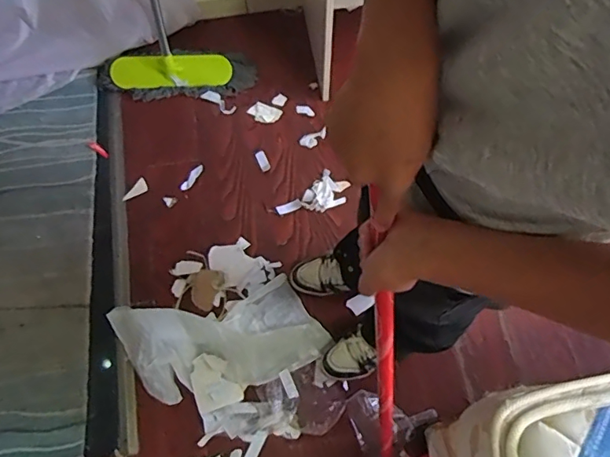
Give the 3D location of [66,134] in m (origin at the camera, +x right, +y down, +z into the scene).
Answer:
(-0.717, -0.282, 1.504)

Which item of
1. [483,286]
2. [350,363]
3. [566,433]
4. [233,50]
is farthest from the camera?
[233,50]

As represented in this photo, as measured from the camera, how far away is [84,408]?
1.214m

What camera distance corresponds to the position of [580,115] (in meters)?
0.257

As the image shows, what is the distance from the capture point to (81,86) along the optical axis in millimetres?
1550

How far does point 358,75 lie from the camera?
0.339m

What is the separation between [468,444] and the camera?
76.9 centimetres

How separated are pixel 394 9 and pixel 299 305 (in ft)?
3.397

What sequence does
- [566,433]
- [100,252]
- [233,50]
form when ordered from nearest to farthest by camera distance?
[566,433]
[100,252]
[233,50]

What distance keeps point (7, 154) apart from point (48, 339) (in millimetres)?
584

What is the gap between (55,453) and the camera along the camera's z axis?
1167 millimetres

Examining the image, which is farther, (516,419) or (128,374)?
(128,374)

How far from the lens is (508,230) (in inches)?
15.99

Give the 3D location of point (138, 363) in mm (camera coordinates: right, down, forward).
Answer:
(-396, 323, 1192)

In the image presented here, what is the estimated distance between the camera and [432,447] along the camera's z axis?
99.9 centimetres

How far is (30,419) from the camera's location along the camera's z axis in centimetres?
120.1

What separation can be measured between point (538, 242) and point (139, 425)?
108.6 centimetres

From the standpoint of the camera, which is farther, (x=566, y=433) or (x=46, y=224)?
(x=46, y=224)

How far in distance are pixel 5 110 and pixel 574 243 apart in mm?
1662

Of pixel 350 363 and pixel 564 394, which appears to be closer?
pixel 564 394

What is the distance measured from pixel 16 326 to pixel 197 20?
3.508 feet

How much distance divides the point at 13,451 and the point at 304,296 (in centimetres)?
77.9

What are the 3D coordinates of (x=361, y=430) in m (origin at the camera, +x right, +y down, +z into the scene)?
(0.133, 0.480, 1.187)
